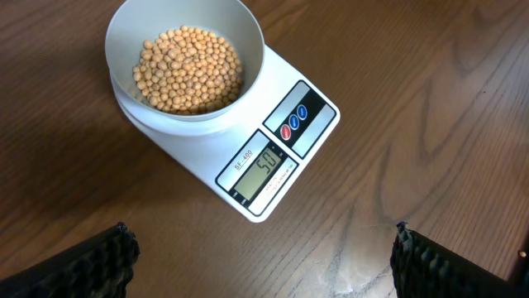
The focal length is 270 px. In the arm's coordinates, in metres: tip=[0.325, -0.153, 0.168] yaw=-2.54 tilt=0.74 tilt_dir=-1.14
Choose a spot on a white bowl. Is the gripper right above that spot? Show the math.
White bowl: at (249, 29)
Where the gripper would land: (237, 231)
Error right in the picture: about -0.001 m
Error up in the picture: about 0.169 m
Picture right, in the arm's axes = (cos(yaw), sin(yaw)) = (cos(-2.54), sin(-2.54)) = (-0.824, -0.566)
Picture up, in the arm's axes = (-sin(yaw), cos(yaw)) = (0.566, -0.824)
Move = error right * picture right + error up * picture up = -0.001 * (-0.824, -0.566) + 0.169 * (0.566, -0.824) = (0.096, -0.139) m
Target = tip + move = (0.325, -0.153) + (0.096, -0.139) = (0.421, -0.292) m
Distance to move = sqrt(0.096^2 + (-0.139)^2) = 0.169 m
Lined up (within 0.02 m)? 0.169 >= 0.02, so no
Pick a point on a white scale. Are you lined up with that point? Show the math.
White scale: at (199, 153)
Where the gripper would land: (237, 231)
Error right in the picture: about -0.040 m
Error up in the picture: about 0.070 m
Picture right, in the arm's axes = (cos(yaw), sin(yaw)) = (cos(-2.54), sin(-2.54)) = (-0.824, -0.566)
Picture up, in the arm's axes = (-sin(yaw), cos(yaw)) = (0.566, -0.824)
Move = error right * picture right + error up * picture up = -0.040 * (-0.824, -0.566) + 0.070 * (0.566, -0.824) = (0.073, -0.035) m
Target = tip + move = (0.325, -0.153) + (0.073, -0.035) = (0.398, -0.188) m
Distance to move = sqrt(0.073^2 + (-0.035)^2) = 0.081 m
Lined up (within 0.02 m)? 0.081 >= 0.02, so no
